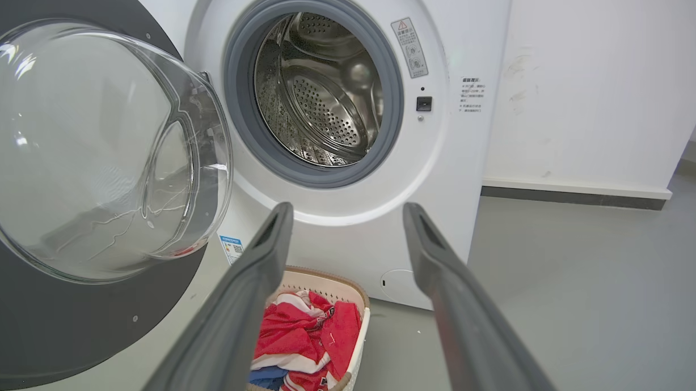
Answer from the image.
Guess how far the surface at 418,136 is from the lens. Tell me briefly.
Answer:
Maybe 45.7 centimetres.
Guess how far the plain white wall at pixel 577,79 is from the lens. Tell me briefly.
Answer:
Maybe 80.6 centimetres.
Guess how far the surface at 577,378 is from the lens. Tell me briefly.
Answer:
Maybe 51.0 centimetres.
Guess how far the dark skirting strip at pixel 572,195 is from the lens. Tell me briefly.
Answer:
Maybe 97.1 centimetres.
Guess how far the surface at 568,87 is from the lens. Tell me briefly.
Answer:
Maybe 82.3 centimetres.
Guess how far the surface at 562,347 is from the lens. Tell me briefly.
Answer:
Maybe 56.5 centimetres.
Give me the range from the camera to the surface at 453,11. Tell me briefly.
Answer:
I'd say 34.6 centimetres.
